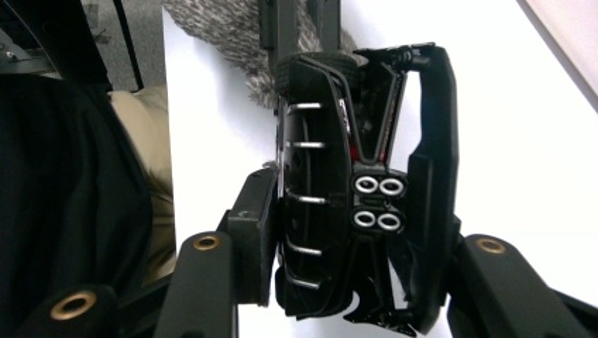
> Give the depth of the rigid black toy car located at (360, 190) relative to the camera. Roughly is fine. Spell it out.
three inches
> Which one is more distant from the lens: the spot at pixel (545, 262) or the spot at pixel (92, 244)?
the spot at pixel (92, 244)
> 5.7 inches — is the spot at pixel (28, 97) closer than that to the camera? Return a boolean.
false
> Is the spot at pixel (554, 145) nearer to the point the photo was taken from than the spot at pixel (402, 230)? Return a boolean.
false
> The spot at pixel (349, 231): more than 1.5 inches from the lens or not? Return a boolean.
true
